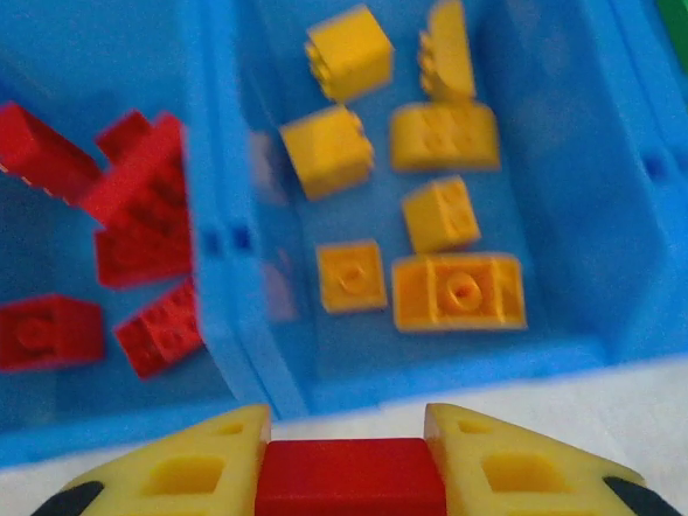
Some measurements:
1. Given the surface at (287,376) and the red lego at pixel (348,490), return the one closer to the camera.
The red lego at pixel (348,490)
2. Check the photo: how much farther is the surface at (335,19) than the surface at (238,253) in m?
0.116 m
3. What's the distance from my viewpoint to the surface at (243,323) in m?
0.148 m
4. How far does the camera sit from the surface at (368,126) in m?
0.283 m
5. What's the camera's distance to the surface at (492,253) in m?
0.256 m
6. Give me the direct distance from the red lego at pixel (348,490) to the surface at (492,253). In m, please.
0.209 m
7. Please report the distance between the lens and the surface at (215,260). In m, please.
0.154 m
